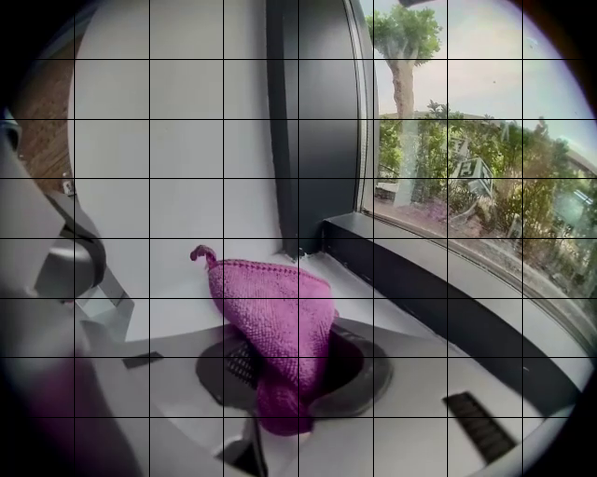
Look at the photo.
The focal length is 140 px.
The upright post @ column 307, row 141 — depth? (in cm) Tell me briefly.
It's about 13 cm away.
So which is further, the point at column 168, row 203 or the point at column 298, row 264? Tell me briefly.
The point at column 298, row 264 is the more distant one.
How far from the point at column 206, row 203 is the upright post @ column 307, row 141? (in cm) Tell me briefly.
That's roughly 14 cm.
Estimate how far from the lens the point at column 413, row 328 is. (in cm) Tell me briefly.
That's 10 cm.
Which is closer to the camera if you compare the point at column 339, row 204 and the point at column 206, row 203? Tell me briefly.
The point at column 206, row 203 is closest.
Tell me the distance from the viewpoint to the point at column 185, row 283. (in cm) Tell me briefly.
Maybe 17 cm.
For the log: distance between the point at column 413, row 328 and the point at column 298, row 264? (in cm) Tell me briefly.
Roughly 15 cm in a straight line.
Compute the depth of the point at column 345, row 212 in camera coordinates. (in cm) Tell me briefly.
21 cm, roughly.
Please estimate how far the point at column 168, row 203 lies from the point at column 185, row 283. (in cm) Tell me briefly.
~11 cm
